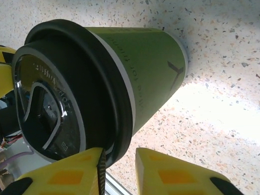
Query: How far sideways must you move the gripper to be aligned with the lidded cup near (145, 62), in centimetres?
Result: Roughly 1.5 centimetres to the right.
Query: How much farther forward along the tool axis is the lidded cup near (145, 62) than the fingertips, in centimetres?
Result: About 3.6 centimetres along the axis.
